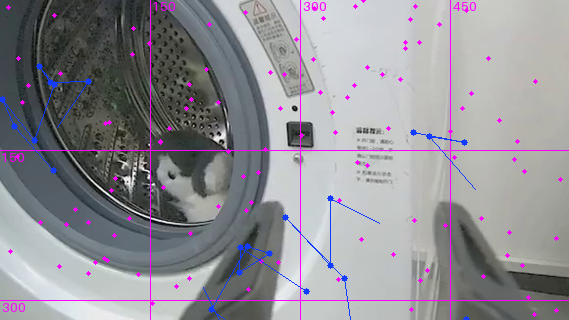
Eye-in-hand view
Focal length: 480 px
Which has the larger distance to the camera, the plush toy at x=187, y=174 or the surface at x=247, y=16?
The plush toy at x=187, y=174
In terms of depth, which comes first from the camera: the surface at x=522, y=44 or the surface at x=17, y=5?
The surface at x=17, y=5
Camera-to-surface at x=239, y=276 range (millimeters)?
97 millimetres
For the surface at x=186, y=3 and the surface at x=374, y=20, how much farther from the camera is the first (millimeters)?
71 millimetres
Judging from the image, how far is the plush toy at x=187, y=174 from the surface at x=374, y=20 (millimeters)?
394 millimetres
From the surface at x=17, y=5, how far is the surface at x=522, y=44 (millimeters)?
688 millimetres
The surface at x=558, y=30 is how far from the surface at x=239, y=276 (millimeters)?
798 millimetres
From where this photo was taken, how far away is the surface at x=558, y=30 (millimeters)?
722 millimetres
